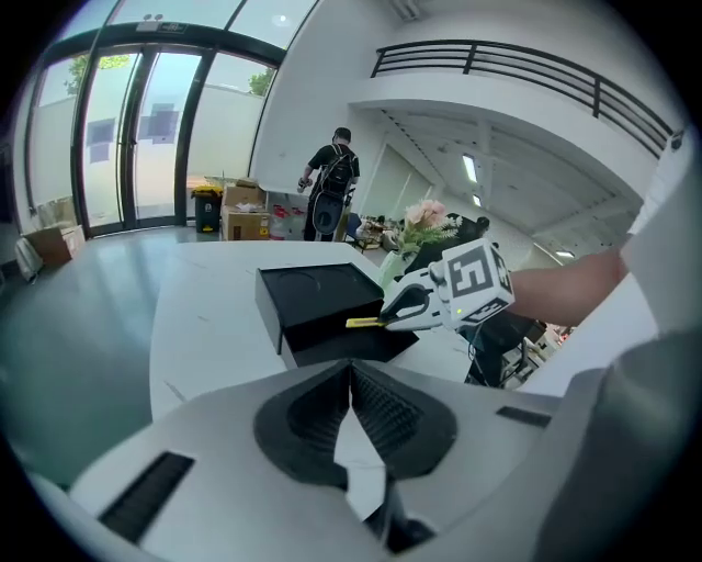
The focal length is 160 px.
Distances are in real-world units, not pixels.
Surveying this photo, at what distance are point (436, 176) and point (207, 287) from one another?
6.26m

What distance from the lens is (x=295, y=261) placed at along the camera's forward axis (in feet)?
1.68

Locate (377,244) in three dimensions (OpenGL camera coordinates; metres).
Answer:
(0.715, 0.952, -4.250)

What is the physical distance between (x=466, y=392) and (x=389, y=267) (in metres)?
0.48

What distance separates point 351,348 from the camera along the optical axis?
0.976 ft

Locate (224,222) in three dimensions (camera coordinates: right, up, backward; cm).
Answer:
(-147.9, 68.3, -160.9)

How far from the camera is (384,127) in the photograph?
2620 millimetres

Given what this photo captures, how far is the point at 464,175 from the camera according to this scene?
11.027ft

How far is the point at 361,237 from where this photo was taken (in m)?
3.86

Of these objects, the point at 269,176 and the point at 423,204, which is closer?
the point at 423,204

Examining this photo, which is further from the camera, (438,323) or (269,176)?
(269,176)

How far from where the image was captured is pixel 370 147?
277.3 centimetres

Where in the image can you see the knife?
(363, 324)

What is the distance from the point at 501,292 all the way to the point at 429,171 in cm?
577.0

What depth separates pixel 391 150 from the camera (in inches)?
124.35

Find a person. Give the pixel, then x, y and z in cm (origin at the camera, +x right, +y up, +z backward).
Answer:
[332, 193], at (-18.7, 92.1, -163.4)

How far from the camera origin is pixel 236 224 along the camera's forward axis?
1.55m

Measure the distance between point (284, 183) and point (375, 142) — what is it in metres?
2.06

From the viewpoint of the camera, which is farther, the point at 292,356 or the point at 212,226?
the point at 212,226
